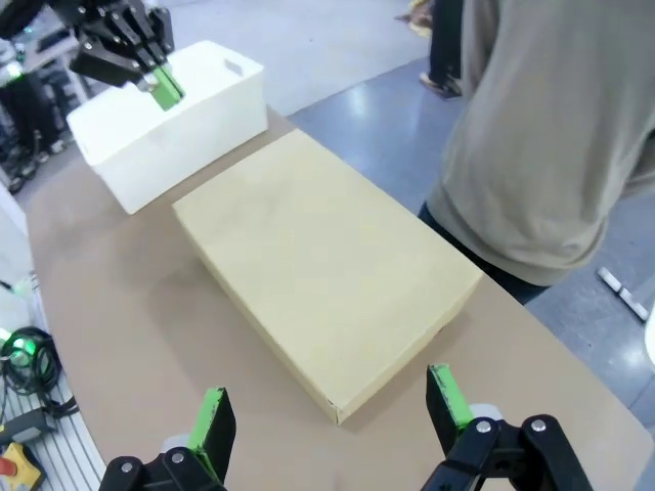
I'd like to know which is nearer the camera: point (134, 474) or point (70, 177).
Point (134, 474)

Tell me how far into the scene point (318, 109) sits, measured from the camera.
2432 millimetres

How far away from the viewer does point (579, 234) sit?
523 millimetres

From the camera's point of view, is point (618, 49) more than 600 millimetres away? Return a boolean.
False

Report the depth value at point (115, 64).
231 millimetres

